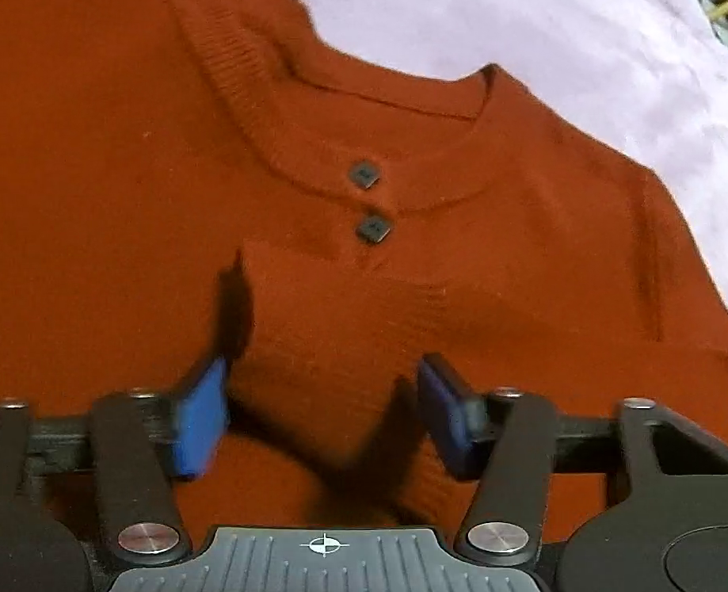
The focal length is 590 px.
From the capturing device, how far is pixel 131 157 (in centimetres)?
16.0

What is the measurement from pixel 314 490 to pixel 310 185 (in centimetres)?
9.5

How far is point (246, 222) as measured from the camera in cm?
17.2

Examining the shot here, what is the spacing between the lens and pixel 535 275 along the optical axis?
0.232m

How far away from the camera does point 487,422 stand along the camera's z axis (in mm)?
107

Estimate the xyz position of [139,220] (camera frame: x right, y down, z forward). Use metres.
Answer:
(-0.062, -0.020, 0.156)

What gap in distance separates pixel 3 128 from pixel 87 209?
3.7 centimetres

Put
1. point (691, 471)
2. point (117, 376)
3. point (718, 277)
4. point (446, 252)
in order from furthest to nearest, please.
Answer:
point (718, 277) > point (446, 252) > point (117, 376) > point (691, 471)

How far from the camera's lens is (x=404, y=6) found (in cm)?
26.9

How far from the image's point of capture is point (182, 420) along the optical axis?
9.9 centimetres

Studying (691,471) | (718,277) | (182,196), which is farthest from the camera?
(718,277)

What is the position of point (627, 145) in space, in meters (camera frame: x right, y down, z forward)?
(0.162, -0.087, 0.327)

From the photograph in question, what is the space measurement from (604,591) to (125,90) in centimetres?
17.6

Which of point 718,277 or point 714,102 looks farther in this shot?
point 714,102

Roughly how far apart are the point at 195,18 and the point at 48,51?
0.170ft

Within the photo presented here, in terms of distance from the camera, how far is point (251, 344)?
0.475ft

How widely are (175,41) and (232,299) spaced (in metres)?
0.089

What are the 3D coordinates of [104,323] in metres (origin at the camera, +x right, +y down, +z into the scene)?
(-0.066, 0.008, 0.142)

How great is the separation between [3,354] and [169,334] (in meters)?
0.045

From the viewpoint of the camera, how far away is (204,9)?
0.182 meters

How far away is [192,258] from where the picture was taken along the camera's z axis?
0.160 metres

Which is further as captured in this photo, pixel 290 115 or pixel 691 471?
pixel 290 115
